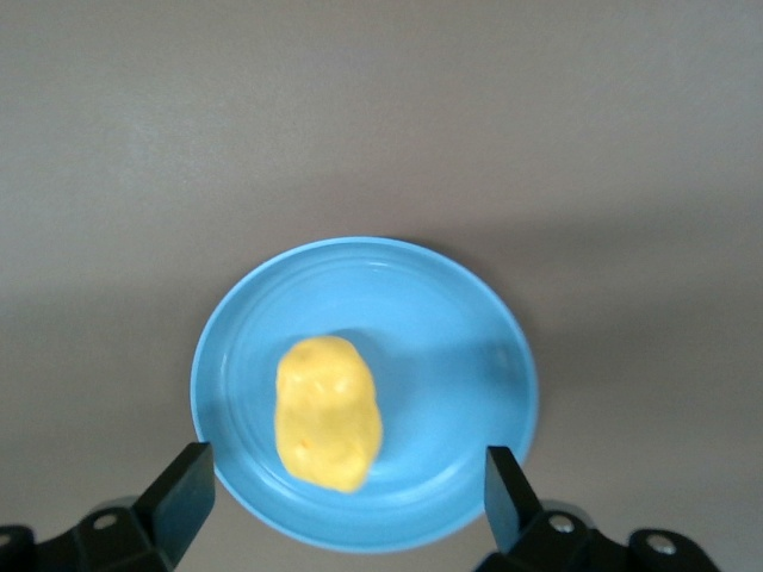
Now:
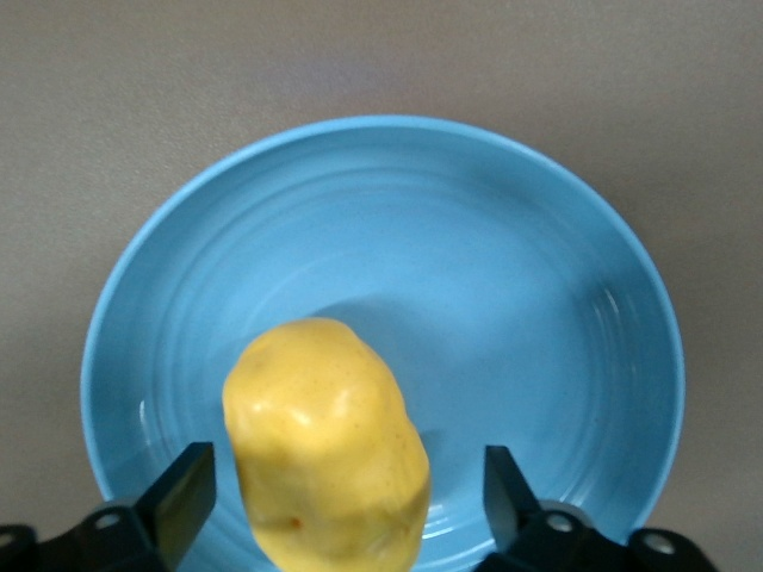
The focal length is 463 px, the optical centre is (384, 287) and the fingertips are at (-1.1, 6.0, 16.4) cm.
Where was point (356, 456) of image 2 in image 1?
[344, 414]
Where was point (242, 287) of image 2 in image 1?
[295, 309]
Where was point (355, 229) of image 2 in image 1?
[363, 289]
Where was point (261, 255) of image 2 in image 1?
[309, 294]
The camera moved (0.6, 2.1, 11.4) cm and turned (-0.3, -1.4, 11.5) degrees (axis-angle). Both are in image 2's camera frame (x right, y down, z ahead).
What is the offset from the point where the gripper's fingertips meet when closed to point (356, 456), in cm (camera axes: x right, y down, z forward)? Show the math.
Same point in image 1: (344, 414)
Lens distortion: small
Corrected for the turn = (344, 414) rotated by (0.3, 1.4, -11.5) degrees = (381, 416)
Shift in y = 416 − 456 = -40 px
Pixels from centre = 416 − 287 = 129 px
Depth = (focal length × move down − pixels from centre × move ahead) ÷ shift = (463 × 2.1 − 129 × 11.4) ÷ (-40) = (972.3 − 1470.6) ÷ (-40) = -498.3 ÷ (-40) = 12.5 cm
Right of the camera = (x − centre x) × depth ÷ focal length = (356 − 384) × 12.5 ÷ 463 = -0.8 cm
Down from the camera = (y − centre y) × depth ÷ focal length = (456 − 287) × 12.5 ÷ 463 = 4.6 cm
From the fingertips = (right, down, depth) − fingertips = (-0.8, 4.6, 12.5) − (-1.1, 6.0, 16.4) = (0.3, -1.4, -3.9) cm
Would the fingertips close on that exact spot? no
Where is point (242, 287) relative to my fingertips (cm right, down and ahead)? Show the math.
Same point in image 1: (295, 309)
Lens distortion: small
Corrected for the turn = (295, 309) rotated by (0.3, 1.4, -11.5) degrees = (313, 323)
Shift in x = 313 − 242 = 71 px
Pixels from centre = 313 − 384 = -71 px
Depth = (focal length × move right − pixels from centre × move ahead) ÷ shift = (463 × 0.6 − (-71) × 11.4) ÷ 71 = (277.8 − (-809.4)) ÷ 71 = 1087.2 ÷ 71 = 15.3 cm
Right of the camera = (x − centre x) × depth ÷ focal length = (242 − 384) × 15.3 ÷ 463 = -4.7 cm
Down from the camera = (y − centre y) × depth ÷ focal length = (287 − 287) × 15.3 ÷ 463 = 0.0 cm
From the fingertips = (right, down, depth) − fingertips = (-4.7, 0.0, 15.3) − (-1.1, 6.0, 16.4) = (-3.6, -6.0, -1.1) cm
Would the fingertips close on that exact spot? no
